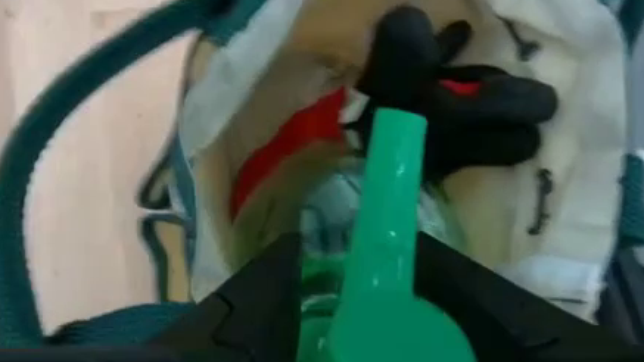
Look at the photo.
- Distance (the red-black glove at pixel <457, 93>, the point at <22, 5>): 26.0 centimeters
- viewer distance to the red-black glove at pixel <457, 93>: 18.2 centimeters
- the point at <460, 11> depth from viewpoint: 21.1 centimeters
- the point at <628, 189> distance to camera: 15.3 centimeters
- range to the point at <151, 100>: 27.3 centimeters
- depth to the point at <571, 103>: 17.1 centimeters
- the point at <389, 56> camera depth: 16.3 centimeters
